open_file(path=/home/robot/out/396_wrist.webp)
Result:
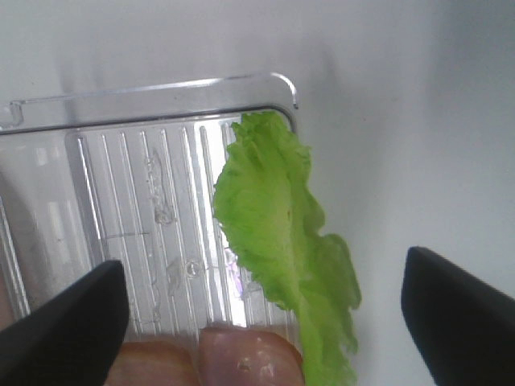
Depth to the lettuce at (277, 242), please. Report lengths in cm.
19.7 cm

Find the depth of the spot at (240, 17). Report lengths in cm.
18.4 cm

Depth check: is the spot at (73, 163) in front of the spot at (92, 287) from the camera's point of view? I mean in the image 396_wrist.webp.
No

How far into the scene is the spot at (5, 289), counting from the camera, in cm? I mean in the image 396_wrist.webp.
22.1 cm

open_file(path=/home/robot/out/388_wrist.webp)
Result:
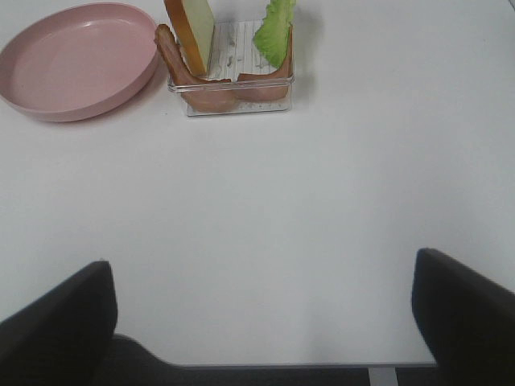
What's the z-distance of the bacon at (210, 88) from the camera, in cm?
41.4 cm

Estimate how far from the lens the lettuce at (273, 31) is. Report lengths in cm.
44.4 cm

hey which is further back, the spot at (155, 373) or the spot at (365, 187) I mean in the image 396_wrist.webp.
The spot at (155, 373)

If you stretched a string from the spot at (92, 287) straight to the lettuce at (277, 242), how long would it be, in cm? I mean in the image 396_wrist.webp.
11.0 cm

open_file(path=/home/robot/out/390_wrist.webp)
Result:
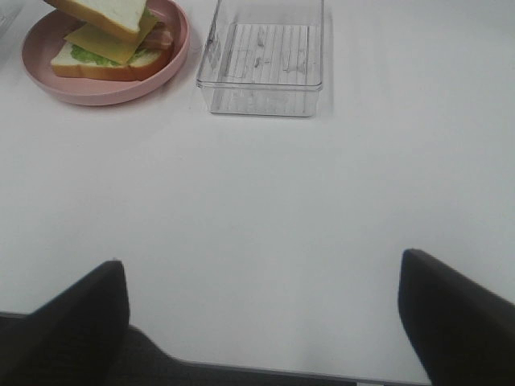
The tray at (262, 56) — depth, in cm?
50.9 cm

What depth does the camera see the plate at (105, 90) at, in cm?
47.6 cm

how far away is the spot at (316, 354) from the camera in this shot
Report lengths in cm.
30.9 cm

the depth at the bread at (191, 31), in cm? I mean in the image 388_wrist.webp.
41.7 cm

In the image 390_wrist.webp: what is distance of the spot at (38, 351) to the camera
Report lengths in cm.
7.4 cm

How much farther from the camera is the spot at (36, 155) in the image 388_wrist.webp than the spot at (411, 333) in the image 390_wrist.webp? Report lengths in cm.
33.2 cm

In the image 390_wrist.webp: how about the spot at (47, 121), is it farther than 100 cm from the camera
No

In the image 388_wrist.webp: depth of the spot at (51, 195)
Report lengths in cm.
41.4 cm

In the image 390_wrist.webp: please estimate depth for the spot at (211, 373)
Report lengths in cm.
30.5 cm

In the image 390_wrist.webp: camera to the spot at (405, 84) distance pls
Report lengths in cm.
46.9 cm

